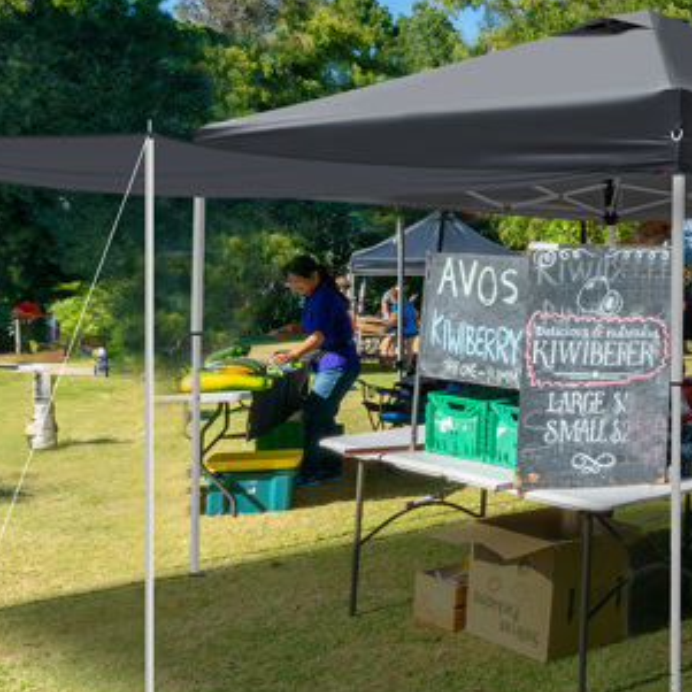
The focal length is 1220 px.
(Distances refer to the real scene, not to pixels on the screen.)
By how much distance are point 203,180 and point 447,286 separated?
4.20ft

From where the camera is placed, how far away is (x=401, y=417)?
425 inches

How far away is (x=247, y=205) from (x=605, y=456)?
83.1 feet

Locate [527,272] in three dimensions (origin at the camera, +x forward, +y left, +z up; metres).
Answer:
(5.13, -0.77, 0.31)

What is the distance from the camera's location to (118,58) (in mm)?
32361

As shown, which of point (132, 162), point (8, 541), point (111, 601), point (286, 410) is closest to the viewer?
point (132, 162)

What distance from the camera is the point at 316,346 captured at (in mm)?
8968

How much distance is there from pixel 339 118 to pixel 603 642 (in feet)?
8.65

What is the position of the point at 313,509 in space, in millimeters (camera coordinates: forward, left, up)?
(8587, 223, -1149)

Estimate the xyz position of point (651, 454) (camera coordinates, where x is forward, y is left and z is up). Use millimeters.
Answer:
(4919, -1250, -441)

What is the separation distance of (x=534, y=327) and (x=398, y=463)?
1.03 meters

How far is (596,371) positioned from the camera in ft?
16.1

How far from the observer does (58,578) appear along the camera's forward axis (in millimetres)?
6917

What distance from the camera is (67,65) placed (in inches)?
1252

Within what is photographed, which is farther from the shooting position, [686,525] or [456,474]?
[686,525]

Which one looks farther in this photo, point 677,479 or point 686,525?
point 686,525

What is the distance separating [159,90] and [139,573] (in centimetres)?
2656

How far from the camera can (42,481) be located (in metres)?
10.0

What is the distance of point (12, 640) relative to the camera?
577 cm

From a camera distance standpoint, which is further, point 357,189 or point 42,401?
point 42,401

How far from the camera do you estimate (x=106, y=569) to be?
7088 mm

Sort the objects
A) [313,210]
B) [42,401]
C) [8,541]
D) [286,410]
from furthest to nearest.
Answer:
[313,210] > [42,401] > [286,410] > [8,541]

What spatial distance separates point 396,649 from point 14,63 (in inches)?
1104
